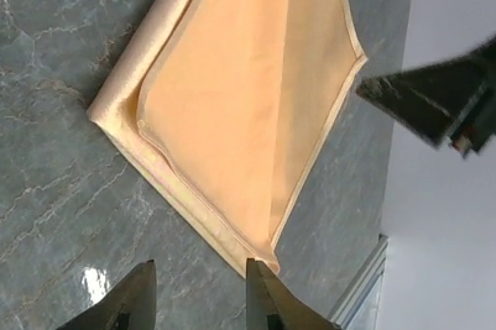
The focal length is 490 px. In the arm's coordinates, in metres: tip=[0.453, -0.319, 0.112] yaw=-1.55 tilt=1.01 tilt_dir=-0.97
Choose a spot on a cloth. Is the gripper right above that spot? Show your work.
Cloth: pixel (220, 98)
Spot straight below the gripper: (11, 200)
Gap right in the picture ~ 0.149 m
Gap up in the picture ~ 0.023 m
Picture right, in the arm's axes = (cos(yaw), sin(yaw)) = (cos(-1.55), sin(-1.55)) = (0.021, -1.000)
Picture up, in the arm's axes = (-sin(yaw), cos(yaw)) = (1.000, 0.021)
Move = gap right * picture right + gap up * picture up = 0.149 * (0.021, -1.000) + 0.023 * (1.000, 0.021) = (0.026, -0.149) m
Goal = tip + move = (0.453, -0.319) + (0.026, -0.149) = (0.479, -0.468) m
Distance to move = sqrt(0.026**2 + (-0.149)**2) = 0.151 m
Lined up (within 0.02 m)? 0.151 >= 0.02, so no
